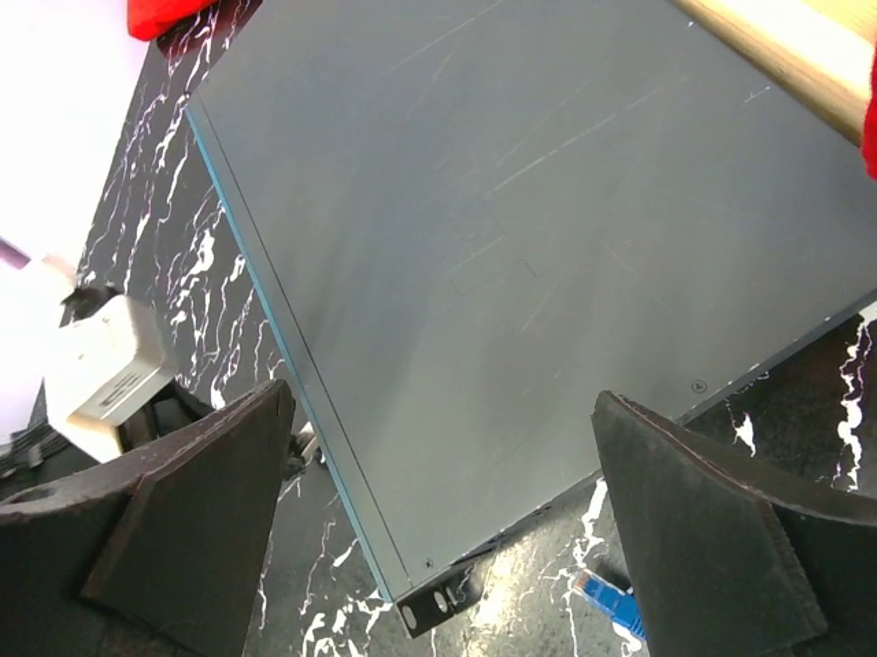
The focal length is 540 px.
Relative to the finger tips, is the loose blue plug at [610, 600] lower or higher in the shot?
lower
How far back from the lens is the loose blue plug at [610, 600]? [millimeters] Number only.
245
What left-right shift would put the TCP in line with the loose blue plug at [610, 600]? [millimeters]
right 78
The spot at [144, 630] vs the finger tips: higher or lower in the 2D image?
lower
